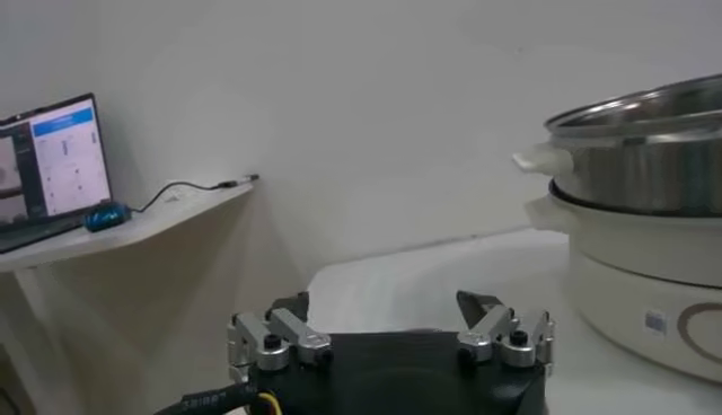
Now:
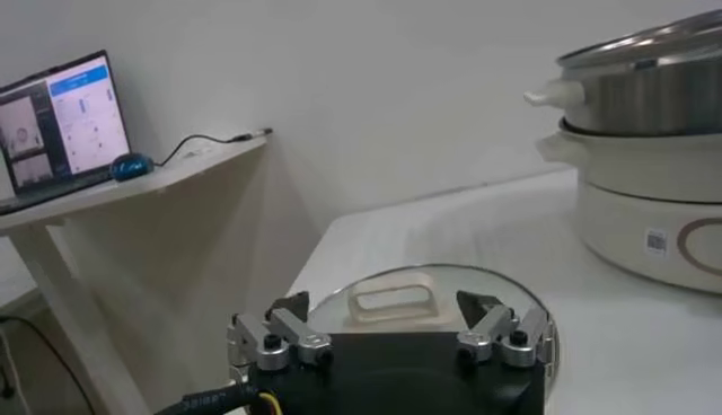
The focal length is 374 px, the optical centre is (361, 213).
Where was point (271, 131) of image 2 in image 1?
[257, 177]
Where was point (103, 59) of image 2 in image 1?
[90, 101]
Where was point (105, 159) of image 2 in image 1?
[84, 202]
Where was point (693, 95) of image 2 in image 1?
[686, 176]
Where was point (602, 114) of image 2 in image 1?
[593, 185]
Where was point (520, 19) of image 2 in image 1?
[508, 76]
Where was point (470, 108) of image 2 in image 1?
[460, 160]
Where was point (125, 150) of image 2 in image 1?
[106, 194]
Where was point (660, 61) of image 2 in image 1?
[649, 139]
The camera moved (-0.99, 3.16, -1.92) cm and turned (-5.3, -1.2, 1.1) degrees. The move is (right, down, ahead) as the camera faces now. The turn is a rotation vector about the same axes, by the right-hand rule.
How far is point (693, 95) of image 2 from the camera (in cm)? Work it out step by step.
Same point in image 1: (686, 176)
Lens distortion: small
Corrected for the turn = (686, 176) rotated by (5.3, 1.2, -1.1) degrees = (704, 133)
Parallax in y = 133 - 95 = 38 px
Pixels from centre = 133 - 213 = -80 px
Depth = (focal length * move down - pixels from centre * move ahead) / parallax = (374 * 3.16 - (-80) * (-1.92)) / 38 = (1181.84 - 153.6) / 38 = 1028.24 / 38 = 27.1 cm
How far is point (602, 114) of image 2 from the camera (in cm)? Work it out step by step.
Same point in image 1: (593, 185)
Lens distortion: small
Corrected for the turn = (593, 185) rotated by (5.3, 1.2, -1.1) degrees = (606, 145)
Parallax in y = 145 - 114 = 31 px
Pixels from centre = 145 - 213 = -68 px
Depth = (focal length * move down - pixels from centre * move ahead) / parallax = (374 * 3.16 - (-68) * (-1.92)) / 31 = (1181.84 - 130.56) / 31 = 1051.28 / 31 = 33.9 cm
